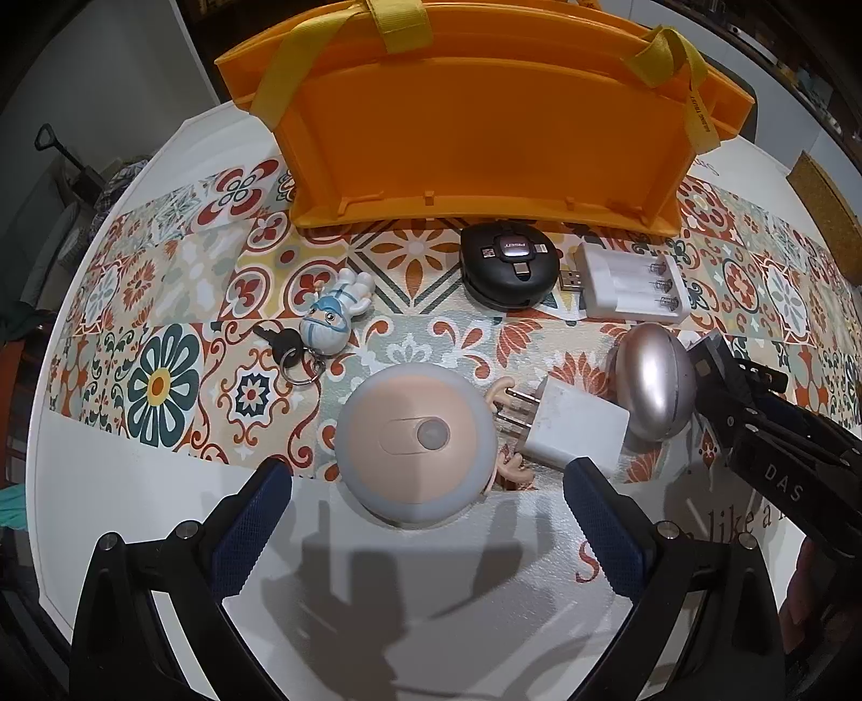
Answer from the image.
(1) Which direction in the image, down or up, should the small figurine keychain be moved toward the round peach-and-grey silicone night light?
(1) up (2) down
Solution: 2
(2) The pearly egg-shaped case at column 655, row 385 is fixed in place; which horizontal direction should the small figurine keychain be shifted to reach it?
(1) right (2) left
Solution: 1
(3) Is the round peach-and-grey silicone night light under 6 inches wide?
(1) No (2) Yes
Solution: 2
